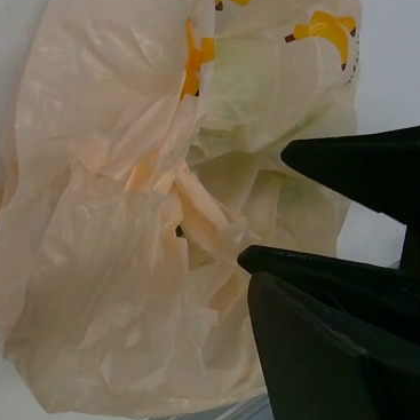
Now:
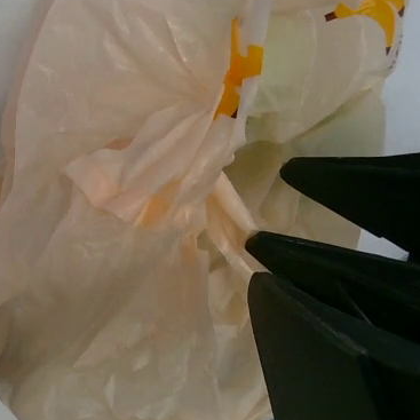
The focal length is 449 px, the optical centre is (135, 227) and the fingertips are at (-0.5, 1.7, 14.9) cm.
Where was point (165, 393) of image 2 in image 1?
[155, 365]
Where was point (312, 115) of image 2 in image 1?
[280, 126]
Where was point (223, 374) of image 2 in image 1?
[210, 355]
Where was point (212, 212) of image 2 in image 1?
[187, 209]
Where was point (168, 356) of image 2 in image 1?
[157, 329]
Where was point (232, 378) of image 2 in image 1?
[220, 362]
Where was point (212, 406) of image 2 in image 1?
[197, 376]
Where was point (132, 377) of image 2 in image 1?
[125, 352]
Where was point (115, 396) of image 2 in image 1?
[110, 372]
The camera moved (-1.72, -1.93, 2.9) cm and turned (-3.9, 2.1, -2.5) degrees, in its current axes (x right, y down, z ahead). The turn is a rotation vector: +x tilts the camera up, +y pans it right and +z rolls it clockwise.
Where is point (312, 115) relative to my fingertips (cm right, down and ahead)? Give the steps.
Match in image 1: (280, 126)
Lens distortion: small
With the camera's turn undone = (280, 126) rotated by (3.9, -2.1, 2.5) degrees = (269, 101)
Parallax in x = 269 − 312 = -43 px
Pixels from centre = 269 − 135 = 134 px
Depth = (focal length × move right − pixels from centre × move ahead) / parallax = (449 × (-1.72) − 134 × 2.9) / (-43) = (-772.28 − 388.6) / (-43) = -1160.88 / (-43) = 27.0 cm
Right of the camera ≈ 10.8 cm
Down from the camera ≈ -6.8 cm
Offset = (right, down, depth) − fingertips = (10.8, -6.8, 27.0) − (-0.5, 1.7, 14.9) = (11.3, -8.5, 12.1) cm
Between the fingers? no
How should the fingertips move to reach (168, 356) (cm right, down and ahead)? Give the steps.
Match in image 1: (157, 329)
Lens distortion: small
With the camera's turn undone = (157, 329) rotated by (3.9, -2.1, 2.5) degrees = (137, 298)
Parallax in y = 298 − 356 = -58 px
Pixels from centre = 298 − 227 = 71 px
Depth = (focal length × move down − pixels from centre × move ahead) / parallax = (449 × (-1.93) − 71 × 2.9) / (-58) = (-866.57 − 205.9) / (-58) = -1072.47 / (-58) = 18.5 cm
Right of the camera = (x − centre x) × depth / focal length = (168 − 135) × 18.5 / 449 = 1.4 cm
Down from the camera = (y − centre y) × depth / focal length = (356 − 227) × 18.5 / 449 = 5.3 cm
Offset = (right, down, depth) − fingertips = (1.4, 5.3, 18.5) − (-0.5, 1.7, 14.9) = (1.9, 3.6, 3.6) cm
Between the fingers? no
